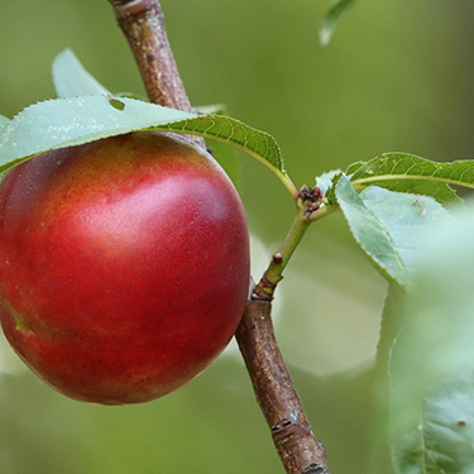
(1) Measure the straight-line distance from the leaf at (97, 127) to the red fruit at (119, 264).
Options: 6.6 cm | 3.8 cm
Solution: 3.8 cm
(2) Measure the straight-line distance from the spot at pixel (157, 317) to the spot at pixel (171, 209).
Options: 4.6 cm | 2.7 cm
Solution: 2.7 cm
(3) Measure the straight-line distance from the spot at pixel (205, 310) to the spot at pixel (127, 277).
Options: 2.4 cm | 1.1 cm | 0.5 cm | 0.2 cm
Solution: 2.4 cm
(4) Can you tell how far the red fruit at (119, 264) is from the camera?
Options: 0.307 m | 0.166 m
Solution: 0.307 m
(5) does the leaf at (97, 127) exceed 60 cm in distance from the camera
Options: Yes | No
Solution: No
